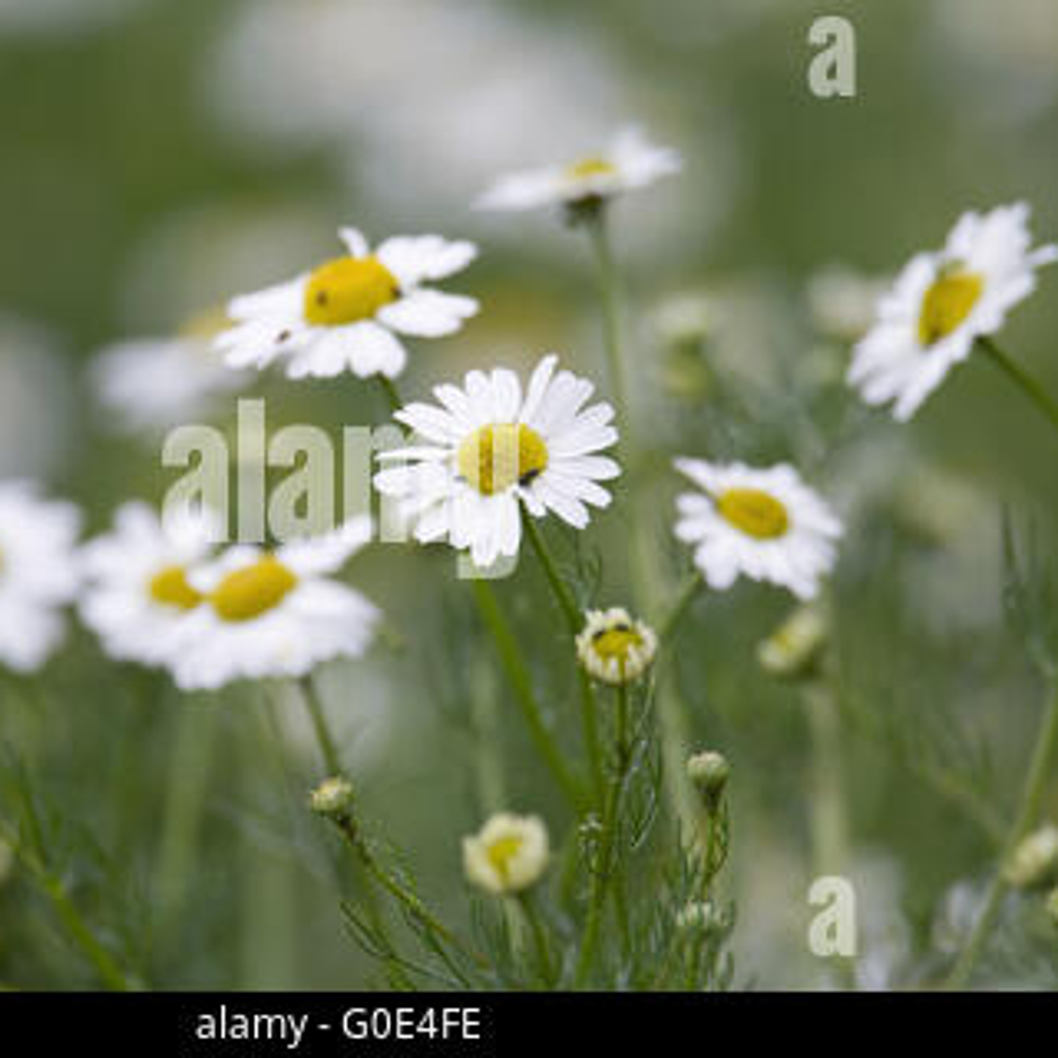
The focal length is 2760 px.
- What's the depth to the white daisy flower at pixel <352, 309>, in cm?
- 31.8 cm.
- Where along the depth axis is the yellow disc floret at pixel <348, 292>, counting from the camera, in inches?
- 12.6 in.
